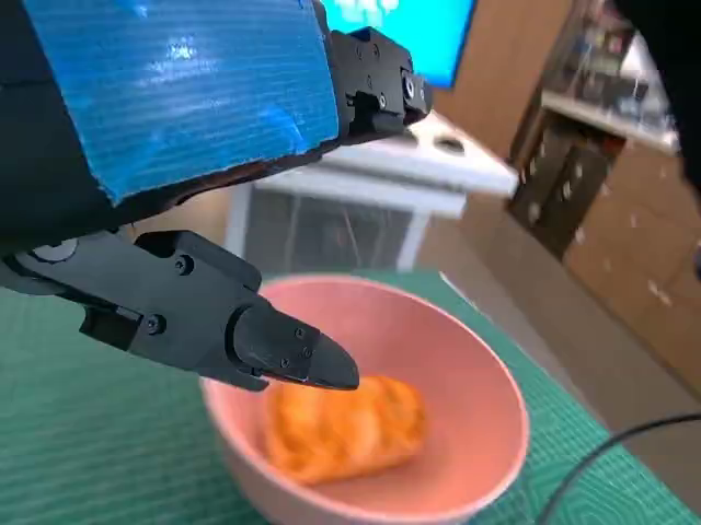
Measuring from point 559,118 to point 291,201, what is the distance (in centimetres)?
246.5

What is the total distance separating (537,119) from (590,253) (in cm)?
118.3

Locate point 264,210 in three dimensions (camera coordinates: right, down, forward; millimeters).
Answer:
(-272, -177, 1385)

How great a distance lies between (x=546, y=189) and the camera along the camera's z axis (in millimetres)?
3010

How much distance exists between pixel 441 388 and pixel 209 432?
0.559 ft

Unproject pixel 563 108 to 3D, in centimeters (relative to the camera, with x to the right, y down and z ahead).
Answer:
(147.7, -108.0, 293.5)

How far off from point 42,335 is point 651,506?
0.512m

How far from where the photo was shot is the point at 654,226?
7.305 feet

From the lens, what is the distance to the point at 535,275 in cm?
261.8

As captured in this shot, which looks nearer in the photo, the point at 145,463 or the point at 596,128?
the point at 145,463

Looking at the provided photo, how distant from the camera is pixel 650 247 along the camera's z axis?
2.236 meters

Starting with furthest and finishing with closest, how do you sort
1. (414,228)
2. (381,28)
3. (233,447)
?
(414,228)
(381,28)
(233,447)

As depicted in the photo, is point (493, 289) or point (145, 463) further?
point (493, 289)

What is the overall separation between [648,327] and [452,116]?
1901mm

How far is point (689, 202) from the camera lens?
2079 millimetres

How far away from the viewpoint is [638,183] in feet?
7.683

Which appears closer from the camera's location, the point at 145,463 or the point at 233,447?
the point at 233,447

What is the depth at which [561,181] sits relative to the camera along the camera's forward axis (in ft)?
9.497

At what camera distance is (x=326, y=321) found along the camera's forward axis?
0.336m

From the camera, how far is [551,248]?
9.492 ft

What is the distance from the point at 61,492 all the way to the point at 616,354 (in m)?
2.290

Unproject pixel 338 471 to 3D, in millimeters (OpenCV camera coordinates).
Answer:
(-6, 118, 244)

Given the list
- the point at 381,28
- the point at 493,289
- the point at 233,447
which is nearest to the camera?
the point at 233,447
